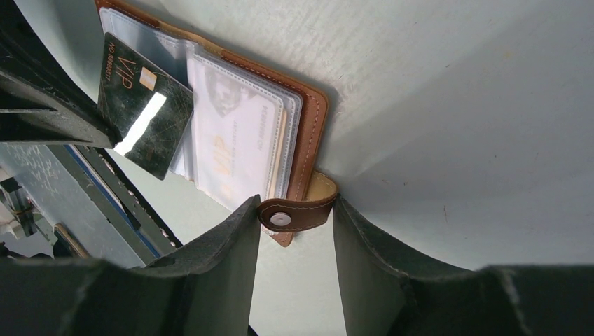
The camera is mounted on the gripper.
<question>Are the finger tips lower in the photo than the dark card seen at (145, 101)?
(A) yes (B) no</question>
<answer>(A) yes</answer>
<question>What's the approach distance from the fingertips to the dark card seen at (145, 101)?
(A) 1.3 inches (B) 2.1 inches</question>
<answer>(B) 2.1 inches</answer>
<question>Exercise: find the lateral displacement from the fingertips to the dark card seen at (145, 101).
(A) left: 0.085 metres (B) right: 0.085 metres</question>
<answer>(A) left: 0.085 metres</answer>
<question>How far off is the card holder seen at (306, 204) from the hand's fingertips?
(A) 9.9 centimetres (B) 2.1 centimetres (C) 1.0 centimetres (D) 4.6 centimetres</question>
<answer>(B) 2.1 centimetres</answer>
